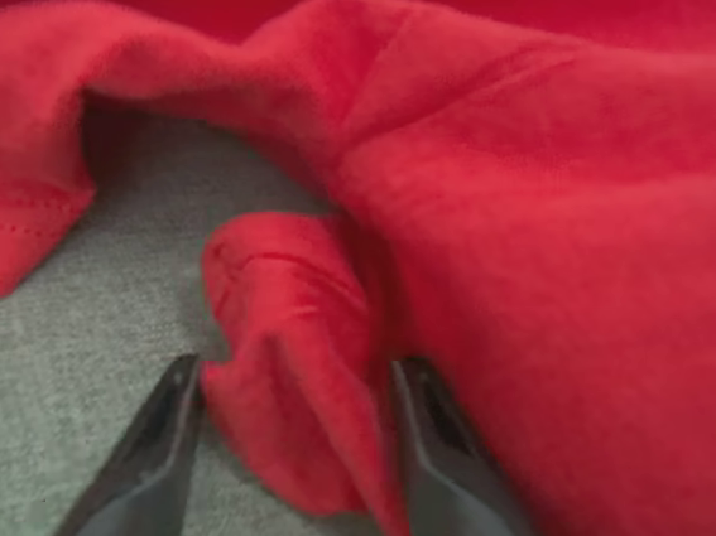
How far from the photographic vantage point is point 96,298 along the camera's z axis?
10.1 cm

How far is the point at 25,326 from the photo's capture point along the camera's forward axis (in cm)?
9.4

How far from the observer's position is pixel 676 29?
0.432 ft

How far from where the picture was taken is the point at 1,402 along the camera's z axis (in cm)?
8.7

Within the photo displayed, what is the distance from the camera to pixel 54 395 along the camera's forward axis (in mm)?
89

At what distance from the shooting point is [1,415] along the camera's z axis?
86 mm

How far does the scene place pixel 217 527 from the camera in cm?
9.0
